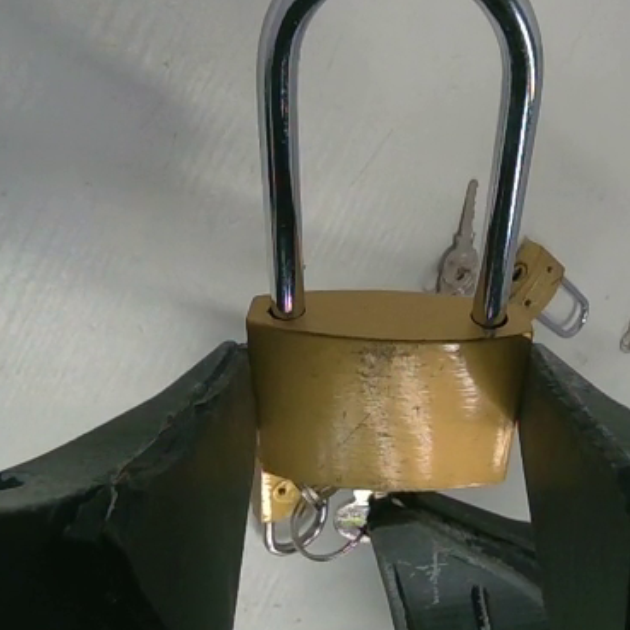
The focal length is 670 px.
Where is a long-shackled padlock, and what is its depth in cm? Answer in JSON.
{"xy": [388, 390], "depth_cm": 13.3}
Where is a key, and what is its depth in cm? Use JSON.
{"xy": [461, 256], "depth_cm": 27.5}
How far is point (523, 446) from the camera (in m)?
0.136
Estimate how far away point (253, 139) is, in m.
0.200
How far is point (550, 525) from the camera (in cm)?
11.2
